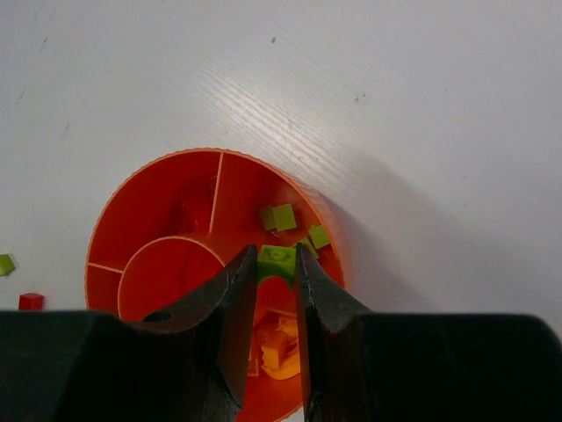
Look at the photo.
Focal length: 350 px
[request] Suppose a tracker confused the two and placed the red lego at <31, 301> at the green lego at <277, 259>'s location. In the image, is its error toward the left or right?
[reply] right
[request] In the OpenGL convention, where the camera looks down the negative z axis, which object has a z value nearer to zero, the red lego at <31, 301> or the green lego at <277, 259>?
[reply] the green lego
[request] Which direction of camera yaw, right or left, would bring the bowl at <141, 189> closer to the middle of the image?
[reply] left
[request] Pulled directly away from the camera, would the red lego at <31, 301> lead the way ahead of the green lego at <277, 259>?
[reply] yes
